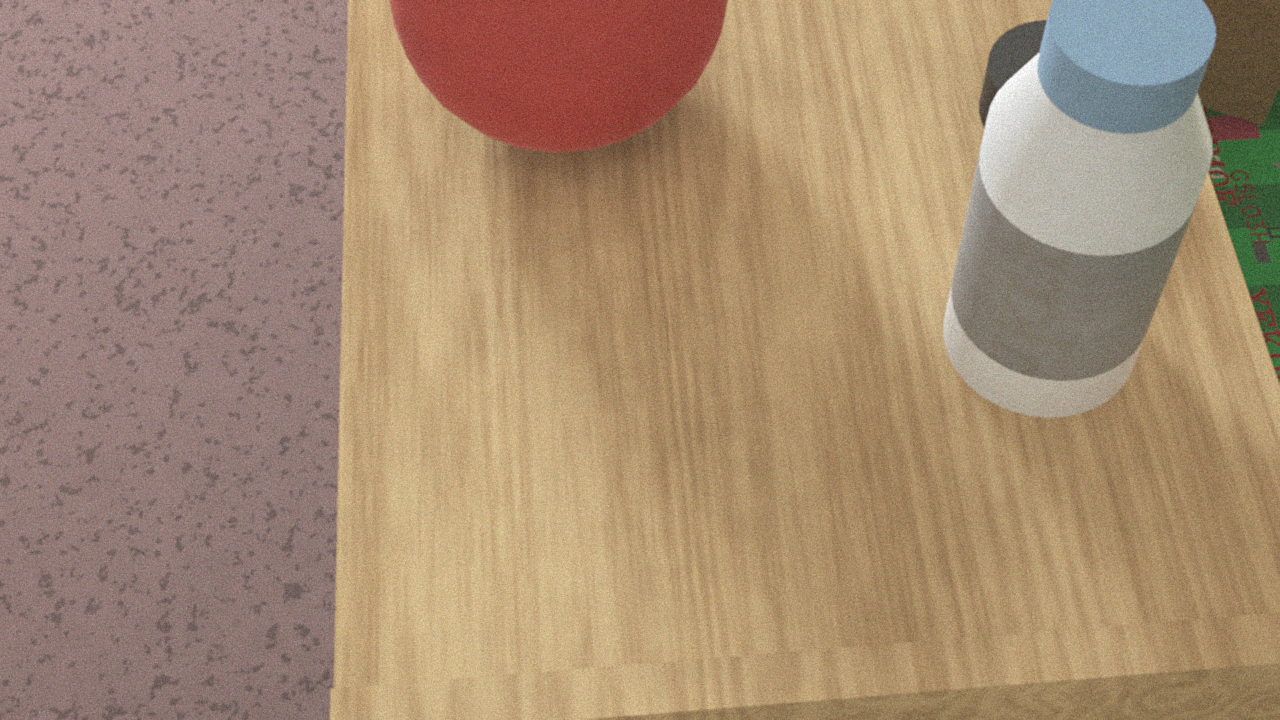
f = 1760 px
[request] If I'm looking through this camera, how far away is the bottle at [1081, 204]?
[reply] approx. 1.1 feet
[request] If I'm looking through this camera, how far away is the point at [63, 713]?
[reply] approx. 4.5 feet
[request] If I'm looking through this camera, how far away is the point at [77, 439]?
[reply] approx. 5.0 feet
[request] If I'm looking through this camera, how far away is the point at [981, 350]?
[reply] approx. 1.3 feet
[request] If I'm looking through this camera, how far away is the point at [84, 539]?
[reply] approx. 4.8 feet
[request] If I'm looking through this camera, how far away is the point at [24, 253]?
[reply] approx. 5.4 feet
